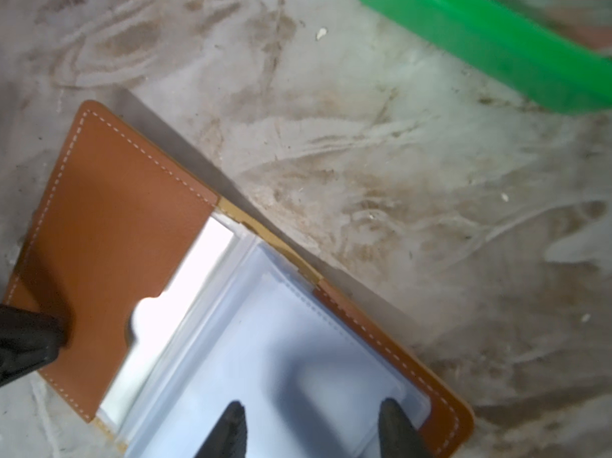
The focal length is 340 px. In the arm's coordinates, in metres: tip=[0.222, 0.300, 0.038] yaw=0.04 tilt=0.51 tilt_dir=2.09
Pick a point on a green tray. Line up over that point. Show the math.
Green tray: at (569, 78)
Where the gripper would land: (318, 399)
Offset right in the image: about 0.055 m
Offset up in the image: about 0.077 m
Image right, in the arm's axes = (cos(yaw), sin(yaw)) = (cos(0.04), sin(0.04)) = (0.999, 0.040)
Image up, in the arm's axes = (-sin(yaw), cos(yaw)) = (-0.040, 0.999)
Move = offset right * image right + offset up * image up = 0.055 * (0.999, 0.040) + 0.077 * (-0.040, 0.999) = (0.052, 0.079) m
Goal = tip + move = (0.222, 0.300) + (0.052, 0.079) = (0.274, 0.379) m
Length of the move = sqrt(0.052^2 + 0.079^2) = 0.095 m
Lined up before the move (within 0.02 m)? 0.095 >= 0.02, so no
